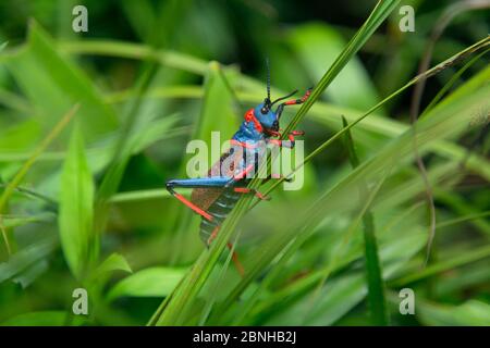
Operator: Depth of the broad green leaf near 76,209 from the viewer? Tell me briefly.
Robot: 44.4 centimeters.
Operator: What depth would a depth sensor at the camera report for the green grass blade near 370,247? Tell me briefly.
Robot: The depth is 43.8 centimeters.
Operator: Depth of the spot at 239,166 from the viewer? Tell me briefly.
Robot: I'd say 38.7 centimeters.
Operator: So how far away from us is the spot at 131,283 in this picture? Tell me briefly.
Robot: Approximately 44.2 centimeters.
